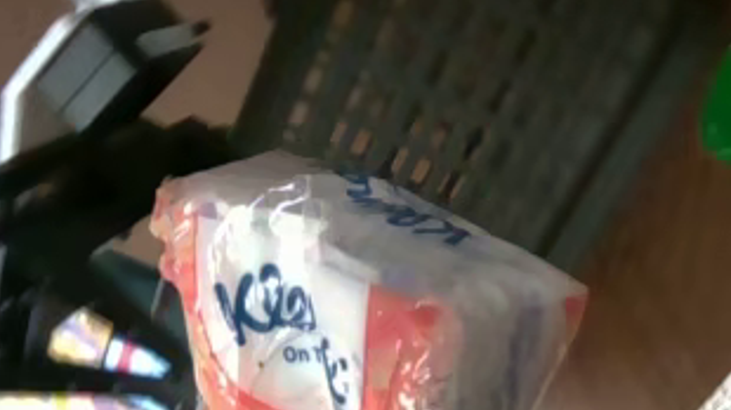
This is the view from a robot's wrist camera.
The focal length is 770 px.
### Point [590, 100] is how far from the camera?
About 52.1 cm.

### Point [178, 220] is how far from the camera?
About 13.2 cm.

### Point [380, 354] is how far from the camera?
About 8.2 cm.

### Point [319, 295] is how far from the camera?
About 9.6 cm.

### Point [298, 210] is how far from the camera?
About 10.5 cm.

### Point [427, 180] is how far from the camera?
About 54.0 cm.

